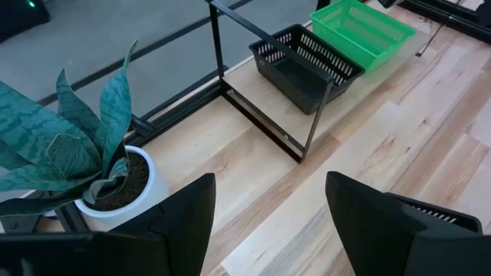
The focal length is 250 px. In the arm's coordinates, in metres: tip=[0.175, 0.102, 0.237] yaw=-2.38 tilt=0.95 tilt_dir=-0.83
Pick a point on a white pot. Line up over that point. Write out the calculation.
White pot: pixel (156, 191)
Going straight down, the gripper lands at: (250, 267)
Gap right in the image ~ -0.123 m
Gap up in the image ~ 0.080 m
Image right, in the arm's axes = (cos(yaw), sin(yaw)) = (cos(-2.38), sin(-2.38)) = (-0.724, -0.690)
Image up, in the arm's axes = (-sin(yaw), cos(yaw)) = (0.690, -0.724)
Move = gap right * image right + gap up * image up = -0.123 * (-0.724, -0.690) + 0.080 * (0.690, -0.724) = (0.144, 0.027) m
Target = tip + move = (0.175, 0.102) + (0.144, 0.027) = (0.319, 0.129) m
Distance to move = sqrt(0.144**2 + 0.027**2) = 0.147 m
Lined up to begin with (within 0.02 m)? 0.147 >= 0.02, so no
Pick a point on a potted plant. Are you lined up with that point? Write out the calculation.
Potted plant: pixel (67, 157)
Going straight down, the gripper lands at: (250, 267)
Gap right in the image ~ -0.166 m
Gap up in the image ~ 0.063 m
Image right, in the arm's axes = (cos(yaw), sin(yaw)) = (cos(-2.38), sin(-2.38)) = (-0.724, -0.690)
Image up, in the arm's axes = (-sin(yaw), cos(yaw)) = (0.690, -0.724)
Move = gap right * image right + gap up * image up = -0.166 * (-0.724, -0.690) + 0.063 * (0.690, -0.724) = (0.164, 0.069) m
Target = tip + move = (0.175, 0.102) + (0.164, 0.069) = (0.339, 0.171) m
Distance to move = sqrt(0.164**2 + 0.069**2) = 0.178 m
Lined up (within 0.02 m)? 0.178 >= 0.02, so no
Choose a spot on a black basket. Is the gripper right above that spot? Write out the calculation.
Black basket: pixel (336, 64)
Going straight down, the gripper lands at: (250, 267)
Gap right in the image ~ 0.141 m
Gap up in the image ~ 0.287 m
Image right, in the arm's axes = (cos(yaw), sin(yaw)) = (cos(-2.38), sin(-2.38)) = (-0.724, -0.690)
Image up, in the arm's axes = (-sin(yaw), cos(yaw)) = (0.690, -0.724)
Move = gap right * image right + gap up * image up = 0.141 * (-0.724, -0.690) + 0.287 * (0.690, -0.724) = (0.096, -0.305) m
Target = tip + move = (0.175, 0.102) + (0.096, -0.305) = (0.271, -0.203) m
Distance to move = sqrt(0.096**2 + (-0.305)**2) = 0.320 m
Lined up (within 0.02 m)? 0.320 >= 0.02, so no
